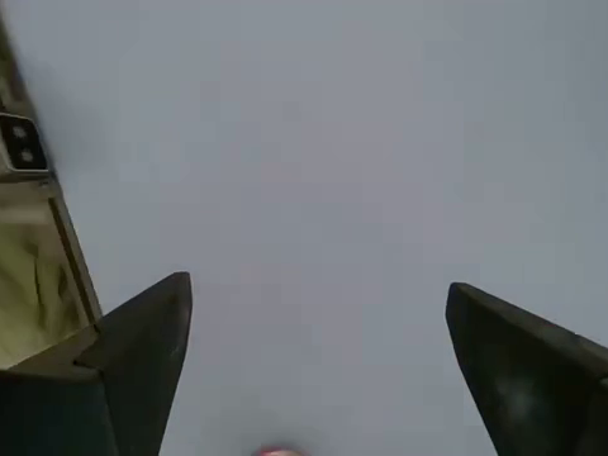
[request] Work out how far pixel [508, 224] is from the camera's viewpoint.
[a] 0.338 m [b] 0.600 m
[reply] [a] 0.338 m
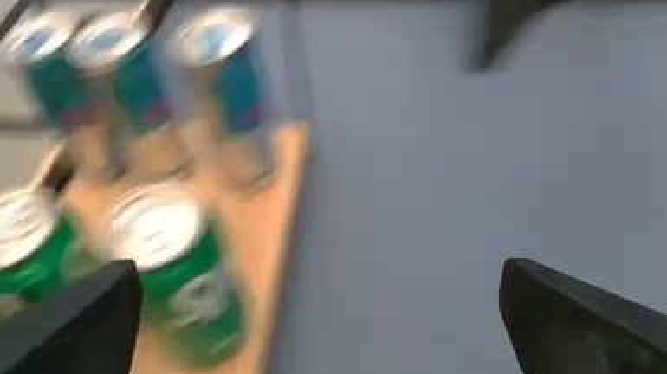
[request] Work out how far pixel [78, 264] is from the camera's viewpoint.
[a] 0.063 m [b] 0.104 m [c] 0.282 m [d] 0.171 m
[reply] [c] 0.282 m
